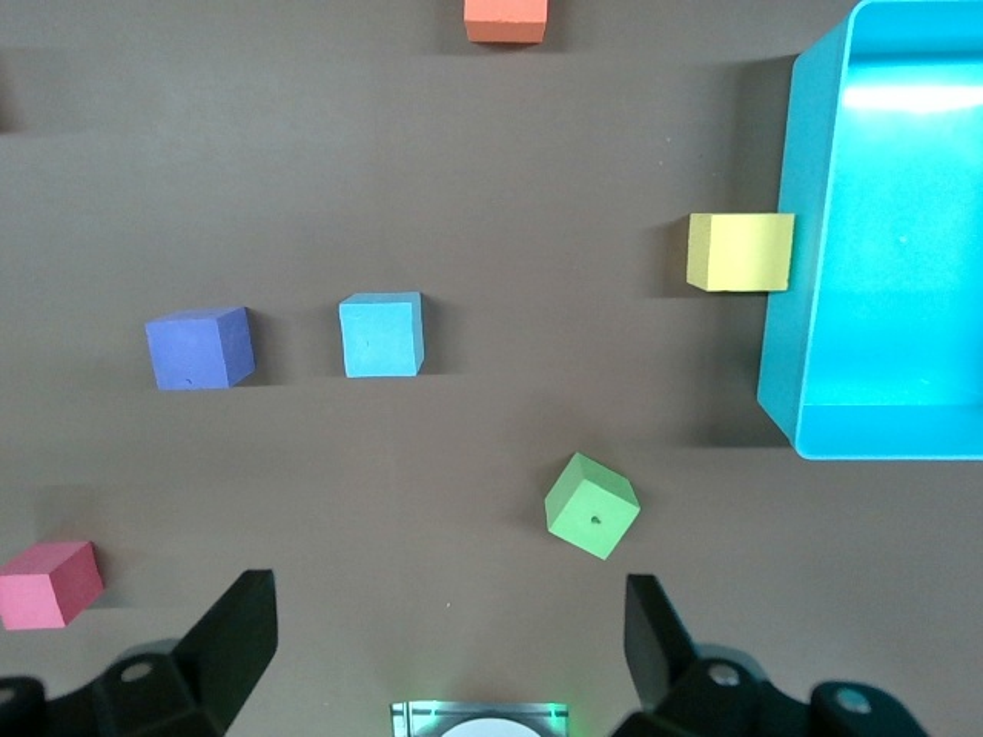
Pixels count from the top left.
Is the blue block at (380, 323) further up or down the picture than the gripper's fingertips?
up
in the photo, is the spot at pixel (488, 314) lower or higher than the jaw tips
higher
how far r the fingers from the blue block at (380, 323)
34.3cm
